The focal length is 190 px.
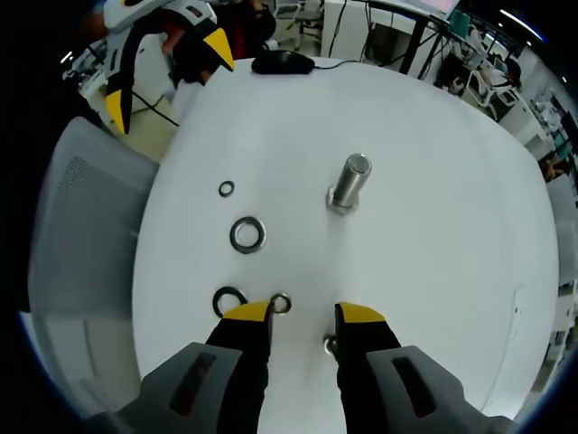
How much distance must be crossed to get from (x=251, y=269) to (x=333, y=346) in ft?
0.336

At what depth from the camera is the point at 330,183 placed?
19.1 centimetres

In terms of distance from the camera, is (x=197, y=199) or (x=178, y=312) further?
(x=197, y=199)

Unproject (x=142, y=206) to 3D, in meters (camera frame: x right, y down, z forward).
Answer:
(-0.209, -0.020, 0.199)

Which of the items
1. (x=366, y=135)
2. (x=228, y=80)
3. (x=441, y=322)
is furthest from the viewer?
(x=228, y=80)

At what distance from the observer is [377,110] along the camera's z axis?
228 millimetres

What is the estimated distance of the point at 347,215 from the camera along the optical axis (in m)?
0.180

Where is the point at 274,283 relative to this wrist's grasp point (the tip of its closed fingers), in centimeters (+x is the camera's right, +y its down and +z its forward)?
(-2.3, -0.7, 3.7)

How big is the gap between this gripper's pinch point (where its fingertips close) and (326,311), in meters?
0.040

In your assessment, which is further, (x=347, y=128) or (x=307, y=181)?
(x=347, y=128)

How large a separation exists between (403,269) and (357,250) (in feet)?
0.173

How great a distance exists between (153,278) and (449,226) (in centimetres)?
34.7

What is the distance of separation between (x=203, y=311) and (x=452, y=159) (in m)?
0.375

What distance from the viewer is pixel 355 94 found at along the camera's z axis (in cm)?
23.9

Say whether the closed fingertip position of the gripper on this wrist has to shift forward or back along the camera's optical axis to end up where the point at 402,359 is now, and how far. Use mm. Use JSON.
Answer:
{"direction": "back", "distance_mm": 79}

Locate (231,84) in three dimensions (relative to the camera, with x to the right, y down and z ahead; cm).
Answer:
(-11.0, -23.4, 25.4)

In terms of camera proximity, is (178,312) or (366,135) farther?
(366,135)

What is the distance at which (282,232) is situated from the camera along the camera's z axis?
0.176 metres

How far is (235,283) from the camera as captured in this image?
0.162m

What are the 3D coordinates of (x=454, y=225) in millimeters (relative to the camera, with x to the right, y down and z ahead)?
(194, 5, 175)

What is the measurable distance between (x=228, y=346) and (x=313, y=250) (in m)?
0.119

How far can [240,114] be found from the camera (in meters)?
0.226

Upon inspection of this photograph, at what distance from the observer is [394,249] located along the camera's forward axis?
169 mm

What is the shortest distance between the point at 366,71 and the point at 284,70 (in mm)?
158

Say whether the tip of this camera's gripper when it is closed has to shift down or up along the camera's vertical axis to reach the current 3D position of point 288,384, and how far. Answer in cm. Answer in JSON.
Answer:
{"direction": "down", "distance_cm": 9.1}

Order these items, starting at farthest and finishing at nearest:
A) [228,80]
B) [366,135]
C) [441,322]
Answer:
[228,80], [366,135], [441,322]

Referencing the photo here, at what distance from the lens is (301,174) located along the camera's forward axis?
0.639ft
